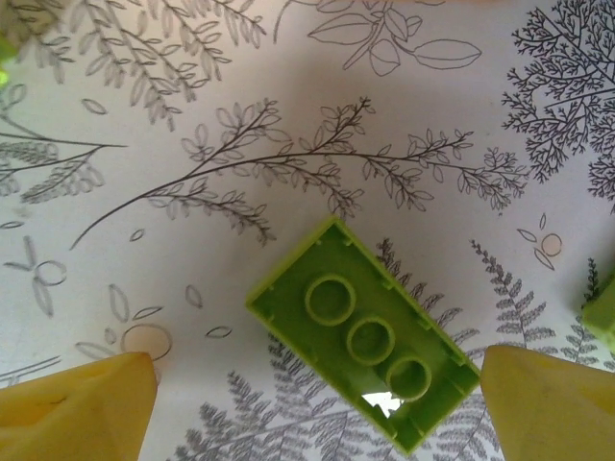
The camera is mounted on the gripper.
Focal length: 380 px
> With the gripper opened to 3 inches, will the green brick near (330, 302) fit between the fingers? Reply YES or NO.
YES
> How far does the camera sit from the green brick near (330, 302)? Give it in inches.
3.8
